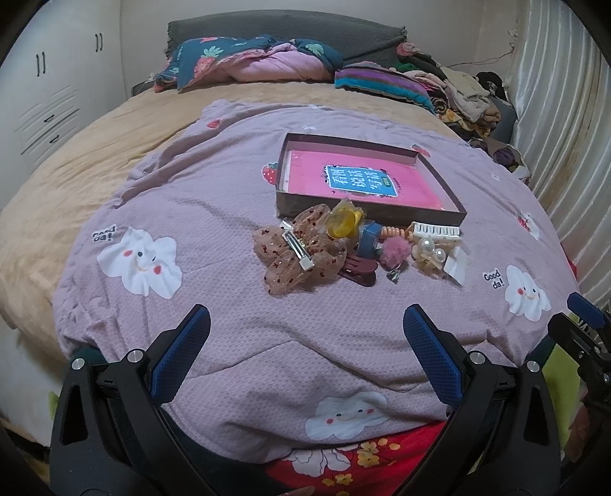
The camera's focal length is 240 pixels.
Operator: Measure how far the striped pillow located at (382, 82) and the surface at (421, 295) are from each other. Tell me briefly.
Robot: roughly 127.4 centimeters
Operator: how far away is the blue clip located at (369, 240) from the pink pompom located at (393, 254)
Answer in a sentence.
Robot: I get 3.5 centimeters.
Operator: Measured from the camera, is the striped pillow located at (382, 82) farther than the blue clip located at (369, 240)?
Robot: yes
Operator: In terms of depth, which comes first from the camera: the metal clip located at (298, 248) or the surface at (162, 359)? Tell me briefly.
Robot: The surface at (162, 359), it seems.
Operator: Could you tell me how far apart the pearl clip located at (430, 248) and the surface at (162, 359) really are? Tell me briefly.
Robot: Roughly 30.1 centimeters.
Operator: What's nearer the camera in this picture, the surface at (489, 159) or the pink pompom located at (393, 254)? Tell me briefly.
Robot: Should be the pink pompom located at (393, 254).
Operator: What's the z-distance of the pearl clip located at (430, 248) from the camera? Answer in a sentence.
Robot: The depth is 27.5 centimeters.
